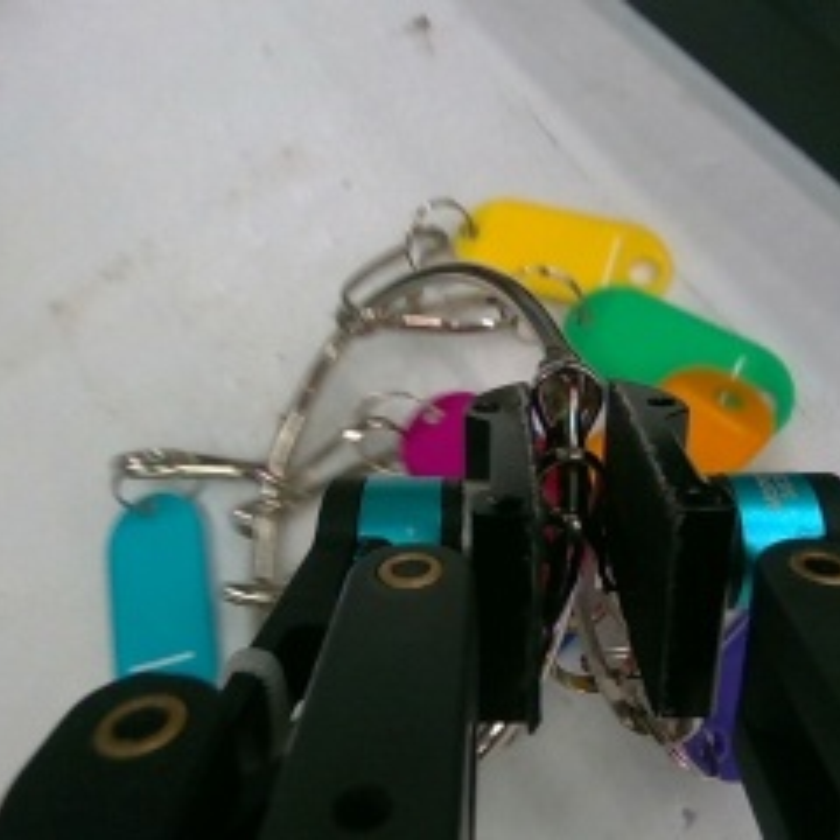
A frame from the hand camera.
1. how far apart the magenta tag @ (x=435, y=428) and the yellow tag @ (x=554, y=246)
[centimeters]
Best guess: 5.2 cm.
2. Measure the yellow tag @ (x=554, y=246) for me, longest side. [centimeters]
It measures roughly 4.8 cm.
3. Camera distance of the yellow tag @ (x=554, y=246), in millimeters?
About 170 mm.
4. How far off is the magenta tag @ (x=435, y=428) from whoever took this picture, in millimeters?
Close to 150 mm.
